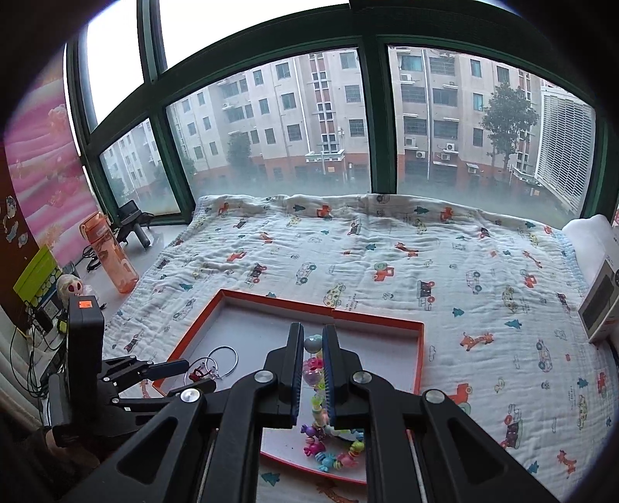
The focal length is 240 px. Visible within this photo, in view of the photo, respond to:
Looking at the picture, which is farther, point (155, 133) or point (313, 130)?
point (155, 133)

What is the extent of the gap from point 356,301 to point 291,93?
0.451 metres

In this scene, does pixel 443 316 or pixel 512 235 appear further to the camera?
pixel 512 235

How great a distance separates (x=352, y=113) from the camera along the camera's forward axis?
1.356 feet

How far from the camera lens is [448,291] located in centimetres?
31.9

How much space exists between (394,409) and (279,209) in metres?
0.552

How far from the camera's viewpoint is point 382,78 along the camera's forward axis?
32.3 cm

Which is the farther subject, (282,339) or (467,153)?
(467,153)

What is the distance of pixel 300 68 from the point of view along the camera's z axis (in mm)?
372

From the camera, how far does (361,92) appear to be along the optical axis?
377 mm

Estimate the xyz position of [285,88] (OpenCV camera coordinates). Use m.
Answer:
(-0.056, -0.395, 0.413)

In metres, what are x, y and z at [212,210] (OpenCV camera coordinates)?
(-0.275, -0.160, 0.612)

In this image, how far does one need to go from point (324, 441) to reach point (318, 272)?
10.45 inches

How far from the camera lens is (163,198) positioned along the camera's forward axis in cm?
74.7

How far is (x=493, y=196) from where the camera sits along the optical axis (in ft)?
1.348

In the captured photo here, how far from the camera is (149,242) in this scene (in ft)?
2.126

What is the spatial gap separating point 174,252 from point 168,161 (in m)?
0.308

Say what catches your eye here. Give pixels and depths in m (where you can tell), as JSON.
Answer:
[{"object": "green-framed window", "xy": [371, 116]}, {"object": "orange bottle", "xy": [110, 252], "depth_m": 0.418}]
